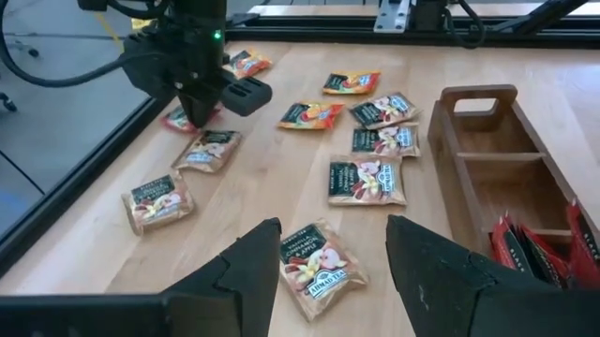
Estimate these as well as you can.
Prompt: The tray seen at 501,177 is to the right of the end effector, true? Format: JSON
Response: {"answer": true}

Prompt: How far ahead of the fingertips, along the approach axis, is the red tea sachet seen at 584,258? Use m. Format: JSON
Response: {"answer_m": 0.048}

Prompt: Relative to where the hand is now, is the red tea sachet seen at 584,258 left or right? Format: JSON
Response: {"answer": "right"}

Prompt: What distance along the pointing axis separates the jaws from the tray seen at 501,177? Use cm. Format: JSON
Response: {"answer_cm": 16.3}

